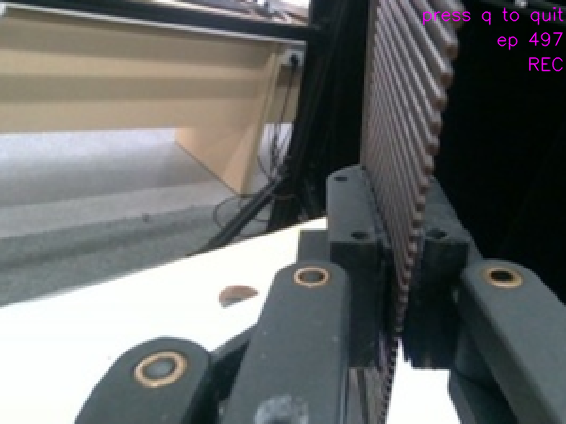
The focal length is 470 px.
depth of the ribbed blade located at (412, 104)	0.07 meters
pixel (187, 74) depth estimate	1.60 meters
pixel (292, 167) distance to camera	1.57 meters
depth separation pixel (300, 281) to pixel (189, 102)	1.59 meters
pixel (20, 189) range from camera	1.74 meters
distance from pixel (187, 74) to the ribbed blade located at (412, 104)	1.63 meters
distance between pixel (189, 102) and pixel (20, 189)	0.68 meters
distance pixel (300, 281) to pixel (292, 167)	1.50 meters
